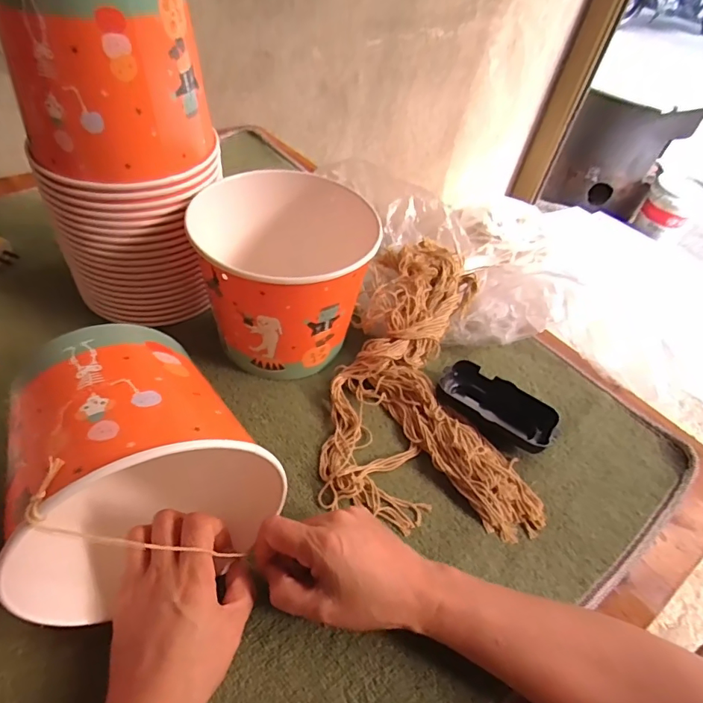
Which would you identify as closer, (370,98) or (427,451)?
(427,451)

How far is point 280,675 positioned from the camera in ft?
0.973

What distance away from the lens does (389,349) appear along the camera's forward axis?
47.0 centimetres

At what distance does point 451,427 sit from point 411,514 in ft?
0.290

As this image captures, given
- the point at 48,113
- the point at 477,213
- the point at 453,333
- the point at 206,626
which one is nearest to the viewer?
the point at 206,626

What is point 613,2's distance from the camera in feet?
4.110

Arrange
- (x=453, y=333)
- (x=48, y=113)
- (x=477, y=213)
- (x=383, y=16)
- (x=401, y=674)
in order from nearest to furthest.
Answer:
(x=401, y=674) → (x=48, y=113) → (x=453, y=333) → (x=383, y=16) → (x=477, y=213)

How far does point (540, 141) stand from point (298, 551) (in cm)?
150.8

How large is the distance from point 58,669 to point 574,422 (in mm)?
466

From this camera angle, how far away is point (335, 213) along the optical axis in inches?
18.34

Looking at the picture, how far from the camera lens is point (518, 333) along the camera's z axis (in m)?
0.520

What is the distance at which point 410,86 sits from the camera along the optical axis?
3.498ft

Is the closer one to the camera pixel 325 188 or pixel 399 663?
pixel 399 663

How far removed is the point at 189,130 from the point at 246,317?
0.161m

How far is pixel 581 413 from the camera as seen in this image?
480 millimetres

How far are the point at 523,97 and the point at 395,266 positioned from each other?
108.2 centimetres

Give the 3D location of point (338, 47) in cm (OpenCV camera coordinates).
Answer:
(-2.8, -53.4, 90.5)

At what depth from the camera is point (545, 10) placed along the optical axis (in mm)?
1221

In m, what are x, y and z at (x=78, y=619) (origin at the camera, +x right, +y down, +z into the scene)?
(-0.174, 0.171, 0.277)

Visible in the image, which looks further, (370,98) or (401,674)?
(370,98)

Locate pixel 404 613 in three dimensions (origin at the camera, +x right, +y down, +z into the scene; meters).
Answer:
(0.034, 0.171, 0.296)

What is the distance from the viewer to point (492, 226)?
122.0cm

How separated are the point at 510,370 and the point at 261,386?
25.9 centimetres
